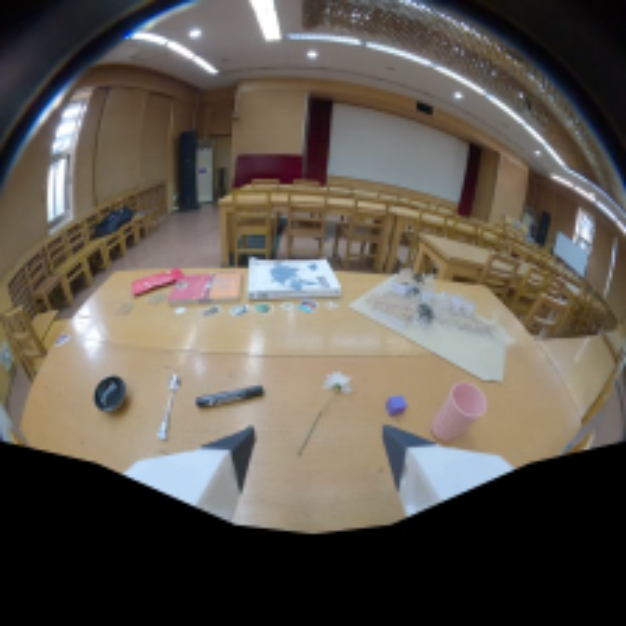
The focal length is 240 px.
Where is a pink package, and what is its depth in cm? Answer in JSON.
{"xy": [157, 283], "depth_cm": 72.4}
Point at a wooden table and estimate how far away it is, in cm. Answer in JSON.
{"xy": [127, 350], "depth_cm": 47.9}
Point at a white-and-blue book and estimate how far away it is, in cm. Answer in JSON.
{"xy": [294, 278], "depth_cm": 77.0}
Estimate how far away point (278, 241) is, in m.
2.87
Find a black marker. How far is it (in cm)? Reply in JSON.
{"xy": [230, 398], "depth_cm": 41.6}
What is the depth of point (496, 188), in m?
4.88
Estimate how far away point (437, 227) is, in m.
2.25
